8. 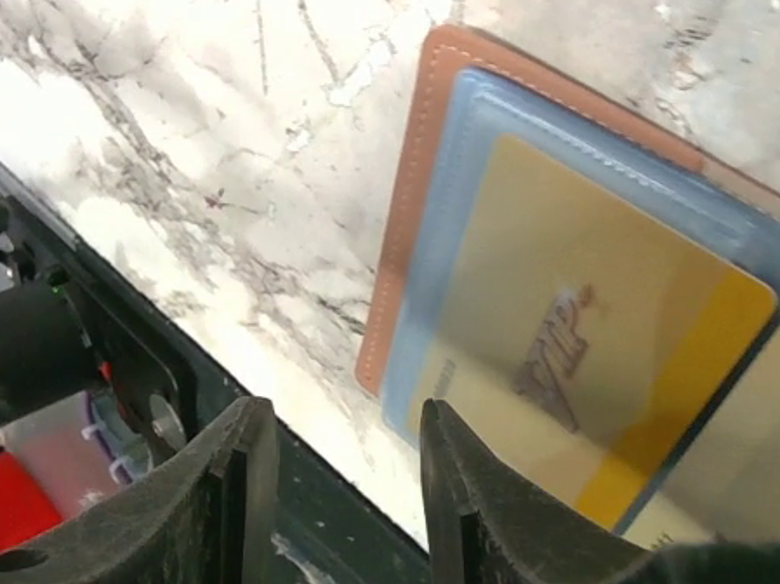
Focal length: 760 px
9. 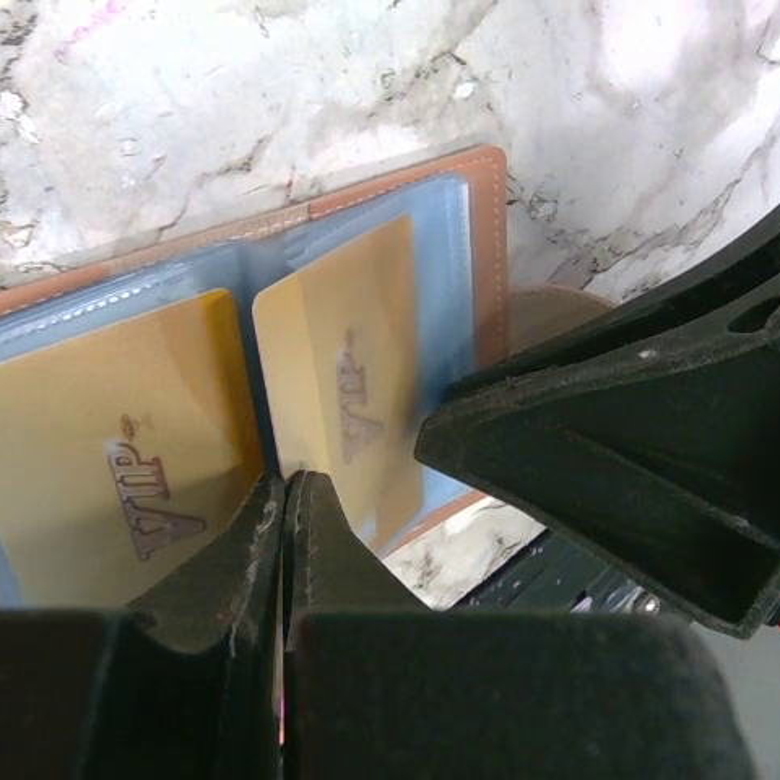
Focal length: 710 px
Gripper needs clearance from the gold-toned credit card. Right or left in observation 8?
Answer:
Left.
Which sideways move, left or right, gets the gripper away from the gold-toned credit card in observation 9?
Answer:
Right.
